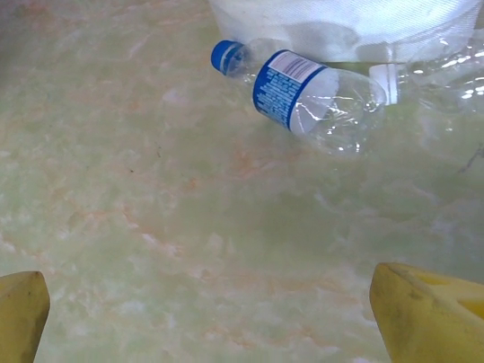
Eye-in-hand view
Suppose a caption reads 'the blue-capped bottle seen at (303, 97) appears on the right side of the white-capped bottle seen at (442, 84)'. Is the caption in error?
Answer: yes
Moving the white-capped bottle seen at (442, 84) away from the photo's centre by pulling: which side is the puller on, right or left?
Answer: right
